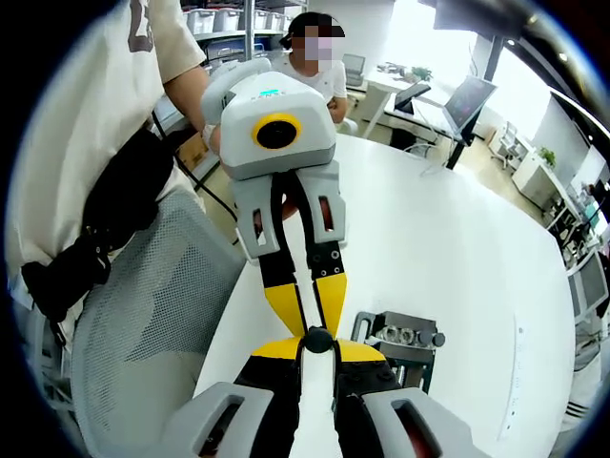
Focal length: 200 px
Is pixel (x=426, y=295) nearer than 20 cm to the camera or not?
no

Which is closer: the vise located at (x=400, y=336), the dark stopper located at (x=317, y=338)? Use a full sentence.
Weighing the vise located at (x=400, y=336) against the dark stopper located at (x=317, y=338) for camera distance, the nearer is the dark stopper.

How far back from the lens is pixel (x=190, y=304)? Use a full sentence.
In this image, the depth of pixel (x=190, y=304) is roughly 24.7 cm.

Tell me the distance between the camera and pixel (x=294, y=119). Use a full sentence.
Pixel (x=294, y=119) has a depth from the camera of 9.3 cm.

Now find how far pixel (x=426, y=295) is from pixel (x=346, y=260). Use a full sentence.
A string stretched from pixel (x=346, y=260) to pixel (x=426, y=295) would measure 14.7 cm.

